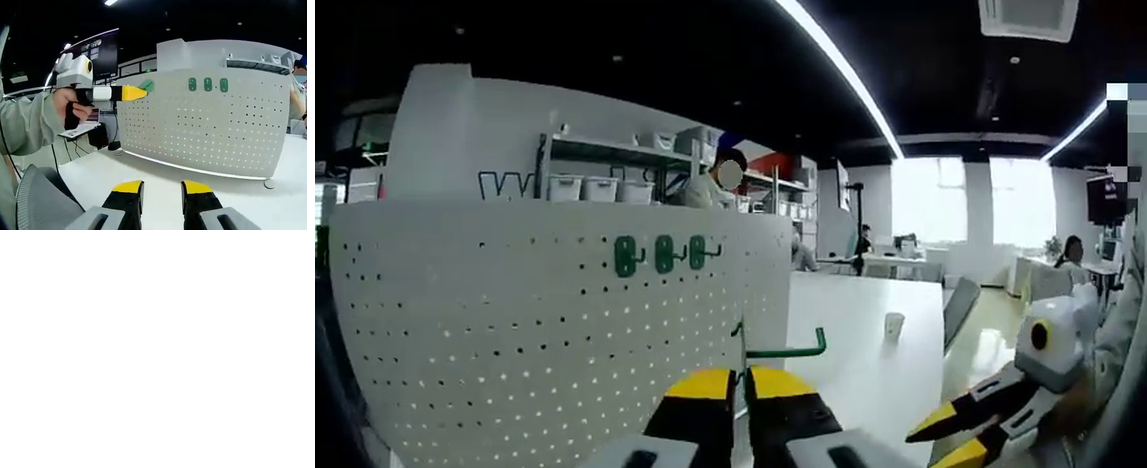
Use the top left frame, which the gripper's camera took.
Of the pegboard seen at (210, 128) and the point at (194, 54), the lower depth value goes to the pegboard seen at (210, 128).
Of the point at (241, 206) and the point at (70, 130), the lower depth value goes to the point at (241, 206).
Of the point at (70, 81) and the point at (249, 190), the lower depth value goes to the point at (70, 81).
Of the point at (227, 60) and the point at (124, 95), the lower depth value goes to the point at (124, 95).
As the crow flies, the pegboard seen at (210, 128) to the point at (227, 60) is 214cm.
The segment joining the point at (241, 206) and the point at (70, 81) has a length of 48cm.
